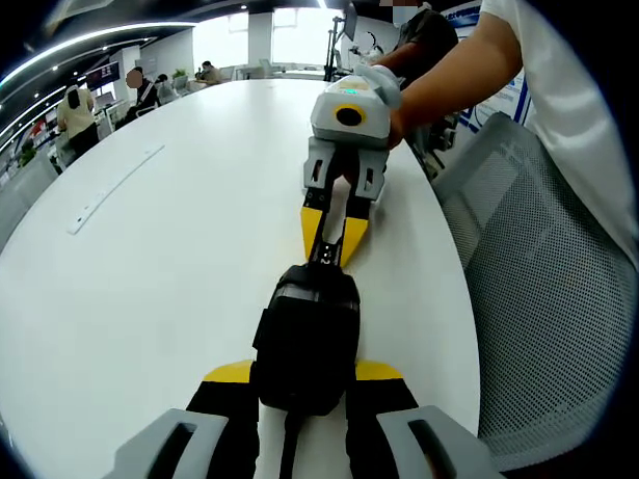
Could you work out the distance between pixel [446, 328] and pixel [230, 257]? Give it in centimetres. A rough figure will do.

22 centimetres

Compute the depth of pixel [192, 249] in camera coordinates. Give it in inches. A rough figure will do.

8 inches

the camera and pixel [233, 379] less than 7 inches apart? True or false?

true

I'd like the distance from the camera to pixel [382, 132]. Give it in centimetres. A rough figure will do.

17 centimetres

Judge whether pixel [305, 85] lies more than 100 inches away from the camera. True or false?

false

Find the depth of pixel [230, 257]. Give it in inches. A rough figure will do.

8 inches

